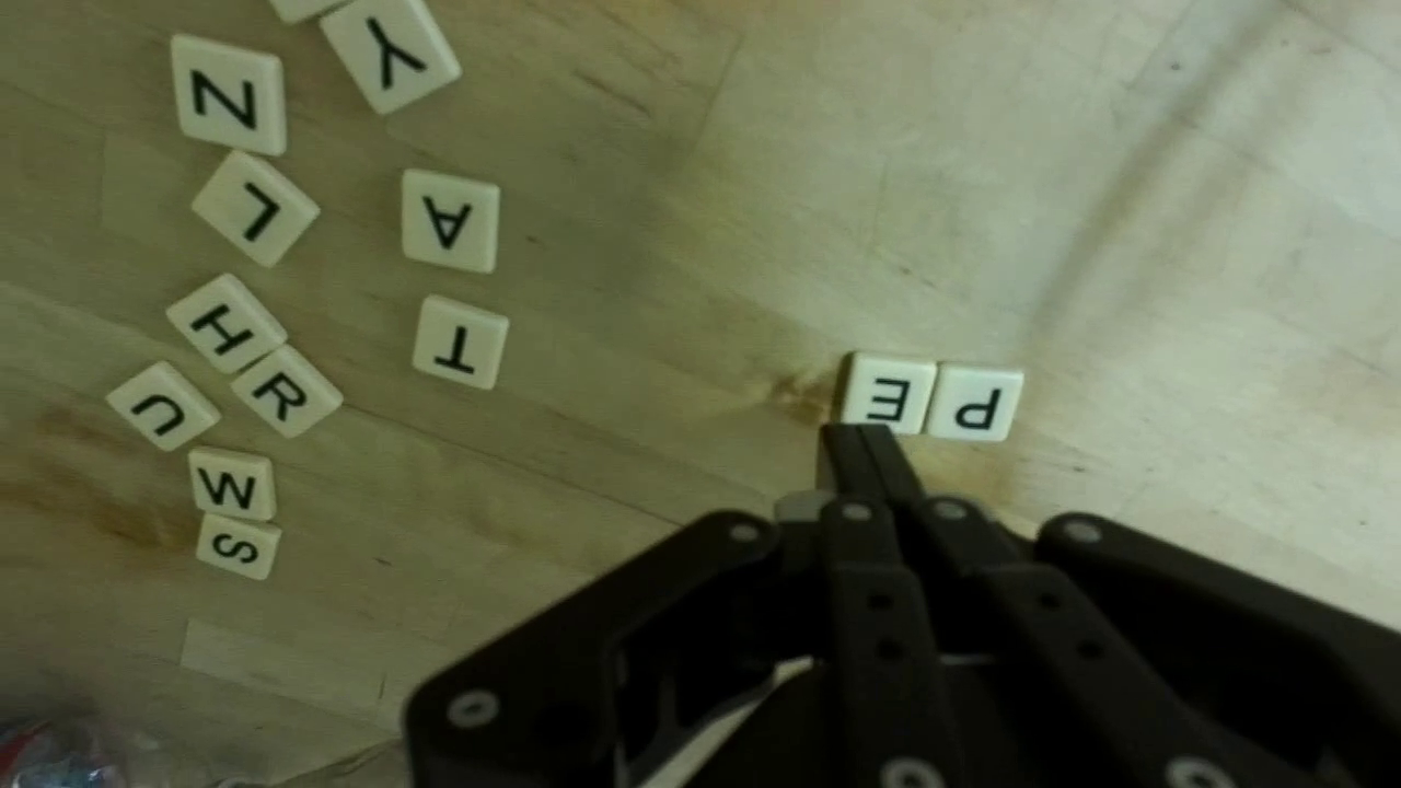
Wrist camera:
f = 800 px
How far back from the lens is the desk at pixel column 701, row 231? A rough figure will do. Use a full sentence.
The camera sees the desk at a depth of 7 inches.
Which of these two is further from the camera: the N-or-Z tile at pixel column 231, row 94, the M-or-W tile at pixel column 232, row 484? Use a full sentence.
Checking the N-or-Z tile at pixel column 231, row 94 against the M-or-W tile at pixel column 232, row 484, the farther from the camera turns out to be the M-or-W tile.
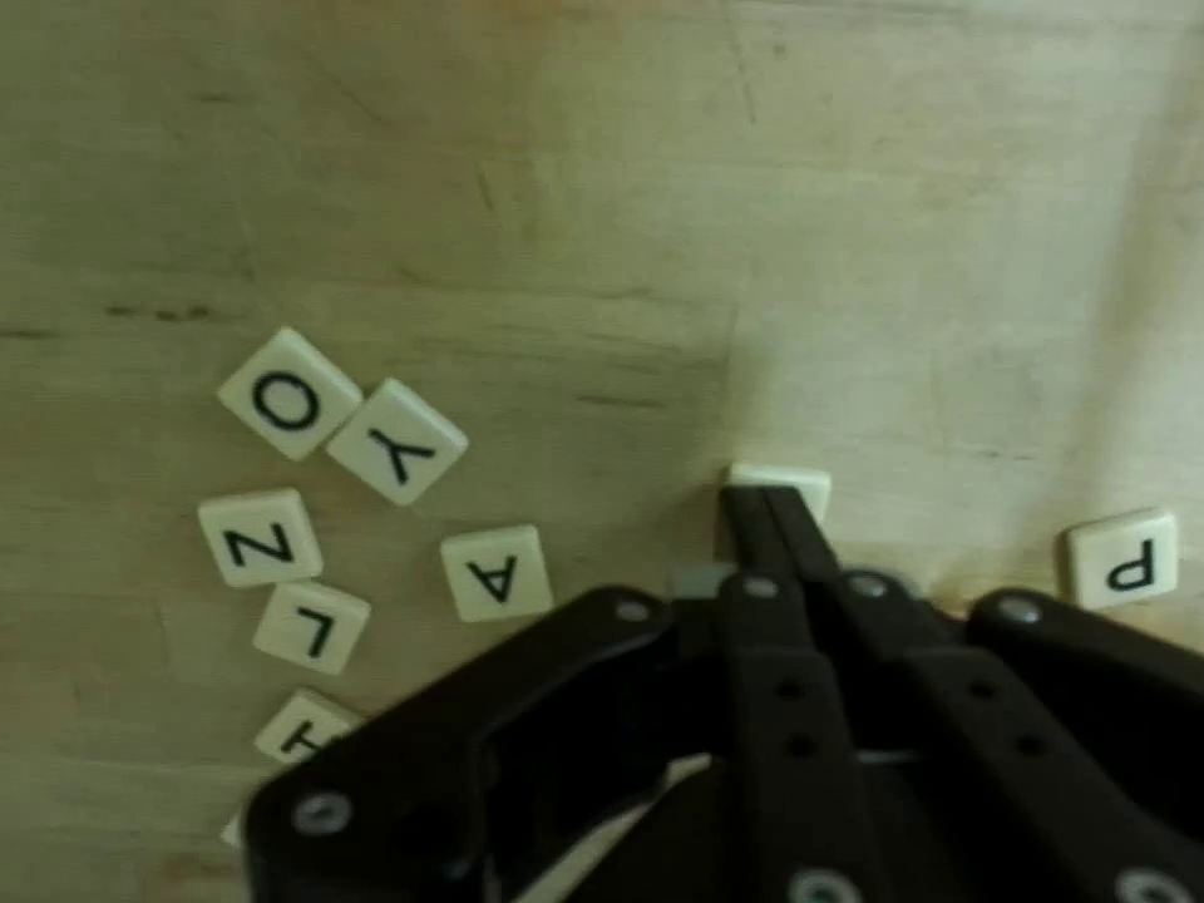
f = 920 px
How far back from the lens is the tile? A rough figure will do. Use a full sentence.
The camera sees the tile at a depth of 7 inches.
